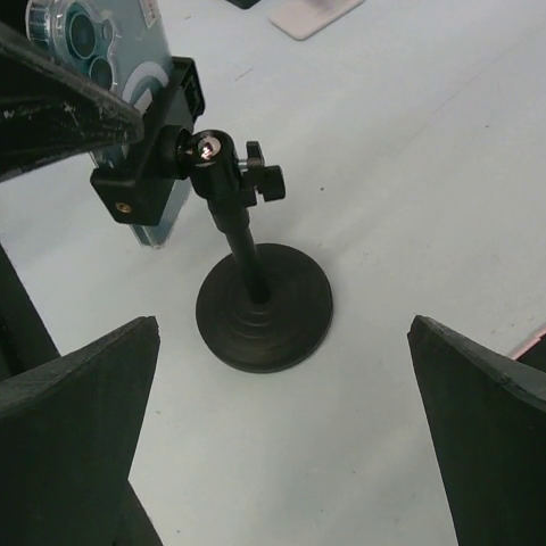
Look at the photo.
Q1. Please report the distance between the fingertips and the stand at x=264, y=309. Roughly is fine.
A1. ~216 mm.

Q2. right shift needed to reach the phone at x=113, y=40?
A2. No.

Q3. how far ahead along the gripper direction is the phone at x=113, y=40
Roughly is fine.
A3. ~115 mm.

